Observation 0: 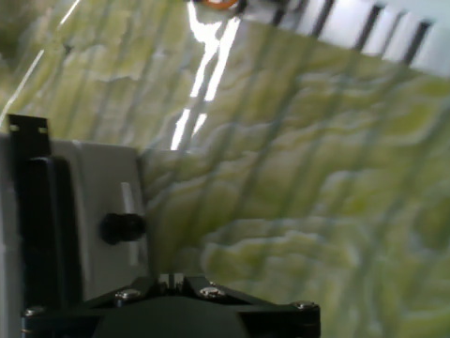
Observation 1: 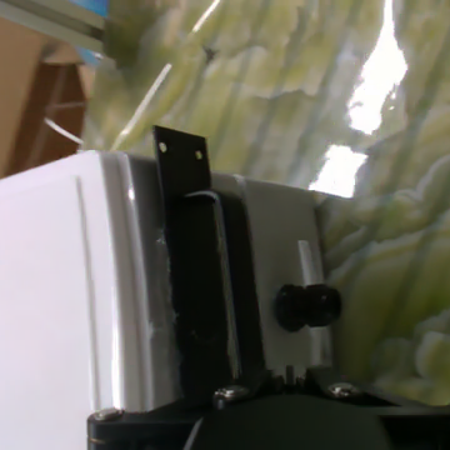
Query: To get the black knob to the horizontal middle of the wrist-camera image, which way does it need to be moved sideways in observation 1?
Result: left
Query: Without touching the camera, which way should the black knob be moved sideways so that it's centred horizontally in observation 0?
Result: right
